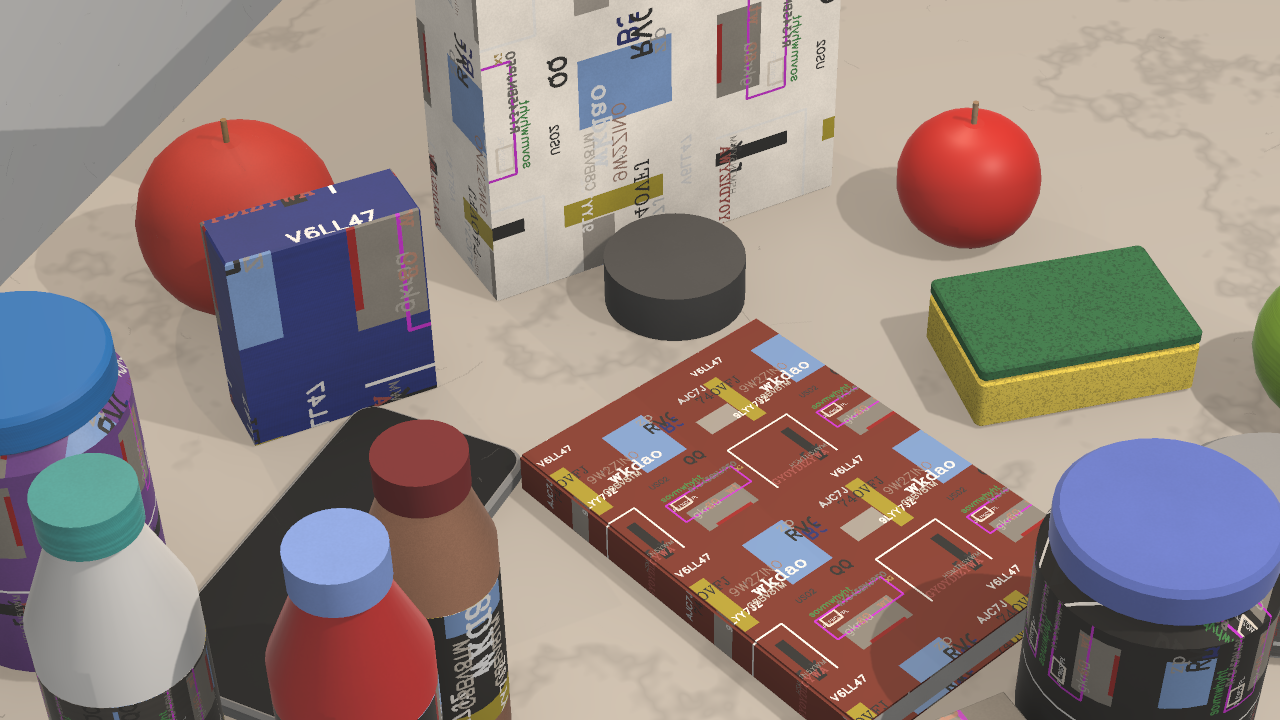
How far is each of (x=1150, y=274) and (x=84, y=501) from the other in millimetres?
451

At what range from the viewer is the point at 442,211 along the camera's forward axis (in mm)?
939

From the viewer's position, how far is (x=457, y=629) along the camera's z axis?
68.5cm

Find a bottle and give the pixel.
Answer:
(445, 560)

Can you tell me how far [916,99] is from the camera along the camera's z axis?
3.366ft

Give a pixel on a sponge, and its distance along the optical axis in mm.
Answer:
[1062, 335], 846 mm

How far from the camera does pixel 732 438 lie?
823 millimetres

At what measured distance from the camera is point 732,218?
3.132 feet

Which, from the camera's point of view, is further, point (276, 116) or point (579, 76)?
point (276, 116)

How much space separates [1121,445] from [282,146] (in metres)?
0.362

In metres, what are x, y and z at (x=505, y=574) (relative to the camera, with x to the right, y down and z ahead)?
(-0.048, 0.077, 0.794)

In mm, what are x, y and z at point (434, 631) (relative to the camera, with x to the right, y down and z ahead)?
(-63, 84, 683)

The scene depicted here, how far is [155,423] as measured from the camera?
0.859 meters

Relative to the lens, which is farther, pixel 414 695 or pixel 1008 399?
pixel 1008 399

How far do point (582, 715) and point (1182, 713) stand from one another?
19.7 cm

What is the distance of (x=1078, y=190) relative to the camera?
38.15 inches

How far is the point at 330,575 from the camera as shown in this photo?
1.973 feet

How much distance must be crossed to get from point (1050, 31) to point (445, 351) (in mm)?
365

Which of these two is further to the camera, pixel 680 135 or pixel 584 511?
pixel 680 135
